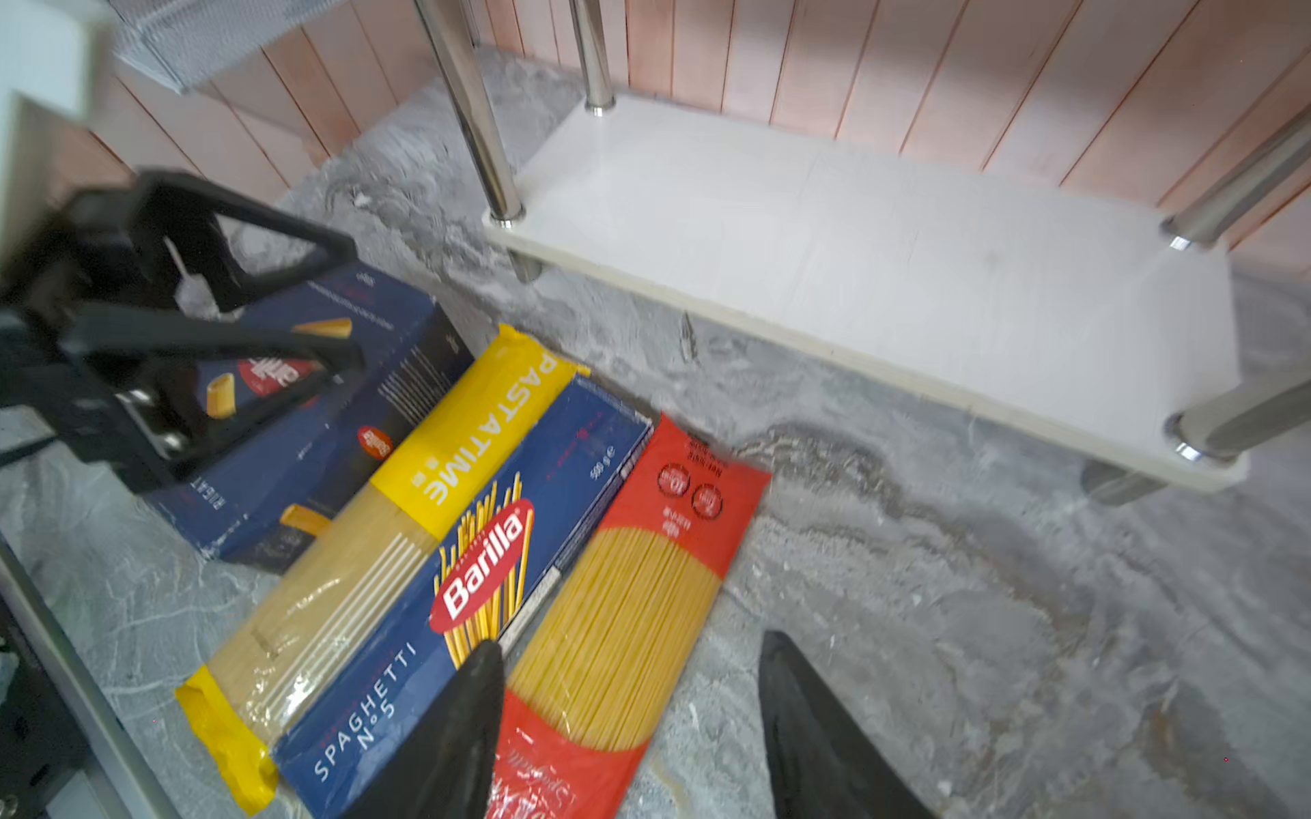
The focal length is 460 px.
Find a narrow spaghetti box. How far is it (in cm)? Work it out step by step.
Position in the image: (521, 533)
Opposite edges: (422, 570), (511, 642)
Size in pixels = √((511 − 422)² + (642 − 570)²) = 114 px
Real size ≈ 6.9 cm
Depth = focal length × real size / size in pixels = 460 × 6.9 / 114 = 27.8 cm
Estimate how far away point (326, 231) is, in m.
0.243
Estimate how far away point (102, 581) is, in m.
0.330
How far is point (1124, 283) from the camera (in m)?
0.294
